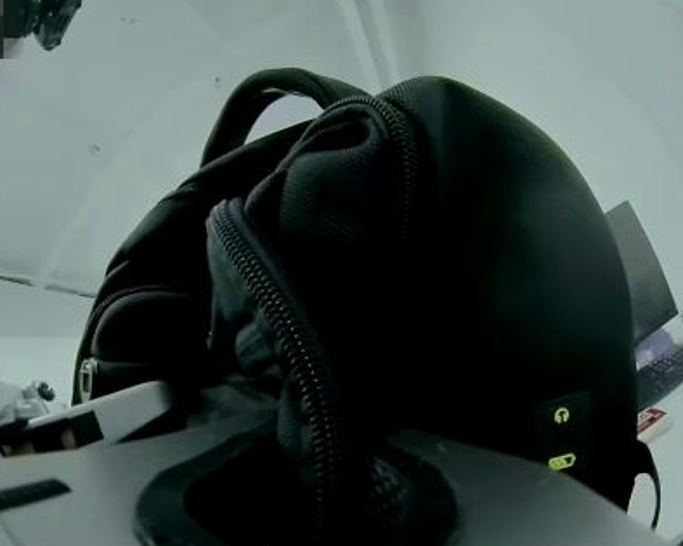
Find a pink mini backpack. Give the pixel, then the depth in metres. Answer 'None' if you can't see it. None
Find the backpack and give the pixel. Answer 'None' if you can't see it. <449, 283>
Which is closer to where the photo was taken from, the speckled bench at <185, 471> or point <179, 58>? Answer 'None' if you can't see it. None
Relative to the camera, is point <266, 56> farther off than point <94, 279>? No.
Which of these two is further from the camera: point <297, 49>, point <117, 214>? Point <117, 214>.
